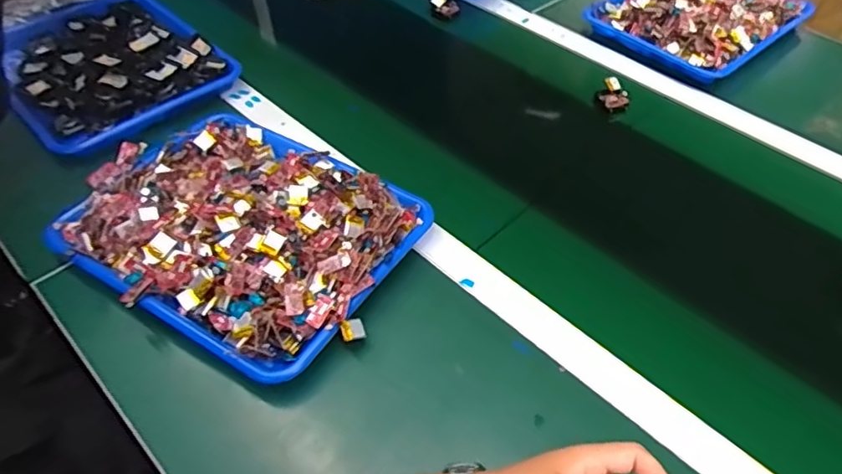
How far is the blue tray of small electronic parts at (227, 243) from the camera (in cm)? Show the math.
Edge pixels: (45, 239), (432, 209)
Actual size ≈ 40.5 cm
Apparent size = √((432 - 45)² + (239 - 209)²) = 388 px
Focal length ≈ 580 px
Distance = focal length × actual size / apparent size = 580 × 40.5 / 388 = 60.5 cm
